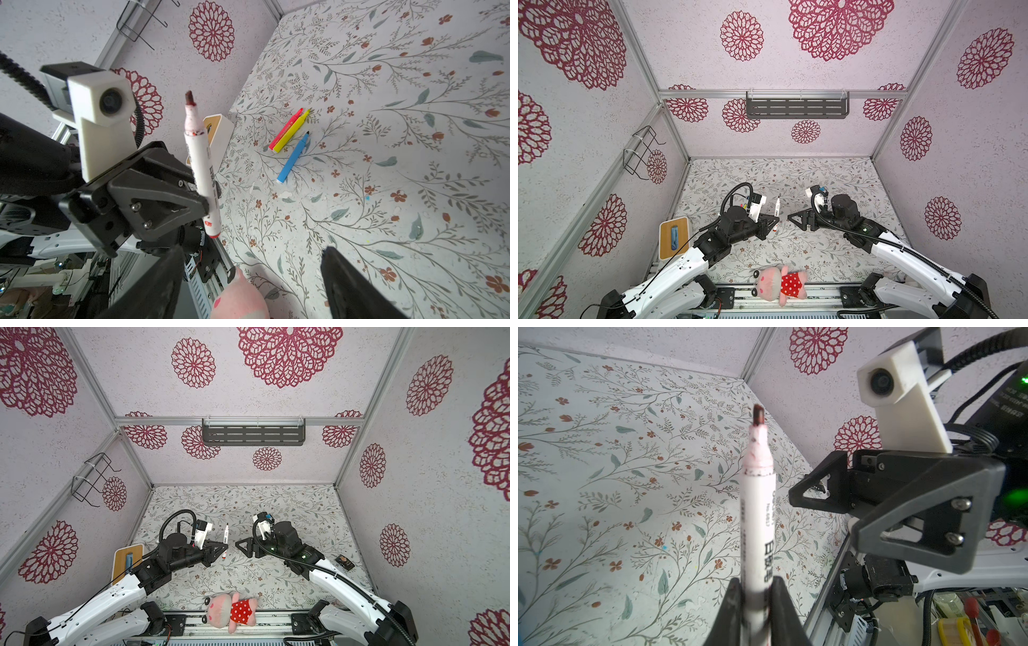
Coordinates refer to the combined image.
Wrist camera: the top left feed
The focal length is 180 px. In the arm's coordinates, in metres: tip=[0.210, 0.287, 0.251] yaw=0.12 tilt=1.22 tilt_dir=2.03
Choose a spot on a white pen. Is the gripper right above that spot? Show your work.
White pen: at (202, 171)
Spot straight below the gripper: (369, 275)
Offset right in the picture ≈ -0.032 m
Offset up in the picture ≈ 0.053 m
Picture right, in the arm's axes = (cos(yaw), sin(yaw)) = (cos(0.12), sin(0.12)) = (0.993, 0.120)
Picture up, in the arm's axes = (-sin(yaw), cos(yaw)) = (-0.120, 0.993)
Move = offset right × picture right + offset up × picture up = -0.032 × (0.993, 0.120) + 0.053 × (-0.120, 0.993) = (-0.038, 0.049) m
Goal = tip + move = (0.210, 0.287) + (-0.038, 0.049) = (0.172, 0.336) m
Length of the move = √((-0.038)² + 0.049²) = 0.062 m
Lined up (within 0.02 m)? 0.062 ≥ 0.02, so no
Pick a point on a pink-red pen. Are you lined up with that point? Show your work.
Pink-red pen: at (285, 128)
Spot straight below the gripper: (369, 275)
Offset right in the picture ≈ -0.076 m
Offset up in the picture ≈ 0.280 m
Picture right, in the arm's axes = (cos(yaw), sin(yaw)) = (cos(0.12), sin(0.12)) = (0.993, 0.120)
Picture up, in the arm's axes = (-sin(yaw), cos(yaw)) = (-0.120, 0.993)
Move = offset right × picture right + offset up × picture up = -0.076 × (0.993, 0.120) + 0.280 × (-0.120, 0.993) = (-0.109, 0.269) m
Goal = tip + move = (0.210, 0.287) + (-0.109, 0.269) = (0.101, 0.556) m
Length of the move = √((-0.109)² + 0.269²) = 0.290 m
Lined up (within 0.02 m)? 0.290 ≥ 0.02, so no
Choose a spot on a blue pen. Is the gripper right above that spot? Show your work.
Blue pen: at (292, 159)
Spot straight below the gripper: (369, 275)
Offset right in the picture ≈ -0.074 m
Offset up in the picture ≈ 0.200 m
Picture right, in the arm's axes = (cos(yaw), sin(yaw)) = (cos(0.12), sin(0.12)) = (0.993, 0.120)
Picture up, in the arm's axes = (-sin(yaw), cos(yaw)) = (-0.120, 0.993)
Move = offset right × picture right + offset up × picture up = -0.074 × (0.993, 0.120) + 0.200 × (-0.120, 0.993) = (-0.097, 0.190) m
Goal = tip + move = (0.210, 0.287) + (-0.097, 0.190) = (0.113, 0.477) m
Length of the move = √((-0.097)² + 0.190²) = 0.213 m
Lined up (within 0.02 m)? 0.213 ≥ 0.02, so no
